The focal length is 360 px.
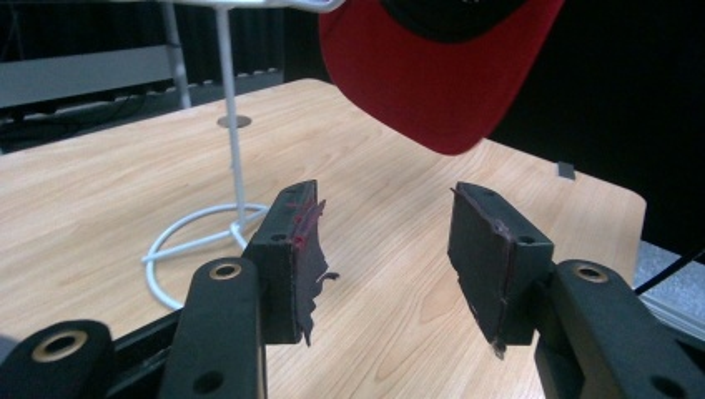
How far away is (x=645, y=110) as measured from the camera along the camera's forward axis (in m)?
1.031

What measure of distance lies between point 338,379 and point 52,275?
235 mm

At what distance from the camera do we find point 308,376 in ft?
0.757

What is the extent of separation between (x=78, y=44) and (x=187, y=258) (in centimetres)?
197.8

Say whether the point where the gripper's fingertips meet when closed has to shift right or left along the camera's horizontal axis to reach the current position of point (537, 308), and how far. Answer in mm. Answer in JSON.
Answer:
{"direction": "right", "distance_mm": 29}

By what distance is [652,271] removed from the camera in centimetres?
126.9

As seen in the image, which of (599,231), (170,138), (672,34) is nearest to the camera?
(599,231)

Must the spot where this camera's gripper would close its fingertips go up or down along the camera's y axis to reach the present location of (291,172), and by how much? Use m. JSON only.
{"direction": "up", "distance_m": 0.041}

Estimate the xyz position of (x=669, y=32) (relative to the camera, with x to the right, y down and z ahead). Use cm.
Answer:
(82.5, -43.8, 93.6)

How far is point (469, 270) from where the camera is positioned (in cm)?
9.5

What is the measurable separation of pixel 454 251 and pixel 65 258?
0.324m

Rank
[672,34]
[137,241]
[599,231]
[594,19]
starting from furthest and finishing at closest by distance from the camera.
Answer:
[594,19]
[672,34]
[599,231]
[137,241]

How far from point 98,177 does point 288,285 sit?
41.1 cm

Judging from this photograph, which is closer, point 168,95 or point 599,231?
point 599,231

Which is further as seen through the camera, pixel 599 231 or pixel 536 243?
pixel 599 231

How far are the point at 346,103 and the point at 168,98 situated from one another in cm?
185.7

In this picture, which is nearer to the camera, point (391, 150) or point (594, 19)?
point (391, 150)

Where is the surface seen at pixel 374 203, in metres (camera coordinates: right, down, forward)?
(0.024, 0.004, 0.395)

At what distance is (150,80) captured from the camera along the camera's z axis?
166.4cm

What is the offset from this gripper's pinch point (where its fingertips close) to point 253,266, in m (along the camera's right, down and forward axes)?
(-0.029, 0.006, -0.041)

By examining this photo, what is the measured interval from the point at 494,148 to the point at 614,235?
204 millimetres

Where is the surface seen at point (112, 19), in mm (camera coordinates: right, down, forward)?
(-1172, -883, 1744)

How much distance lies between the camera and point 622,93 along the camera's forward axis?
1.050m

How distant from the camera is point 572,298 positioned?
0.062 m

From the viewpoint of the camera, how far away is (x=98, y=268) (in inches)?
11.28

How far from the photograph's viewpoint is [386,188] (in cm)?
42.3

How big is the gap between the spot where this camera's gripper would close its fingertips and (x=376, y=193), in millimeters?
299
